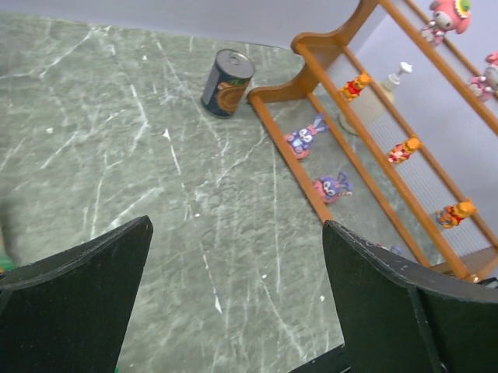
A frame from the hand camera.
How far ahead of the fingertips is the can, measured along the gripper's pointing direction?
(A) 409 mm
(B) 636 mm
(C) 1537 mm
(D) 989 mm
A
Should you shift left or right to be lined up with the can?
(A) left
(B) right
A
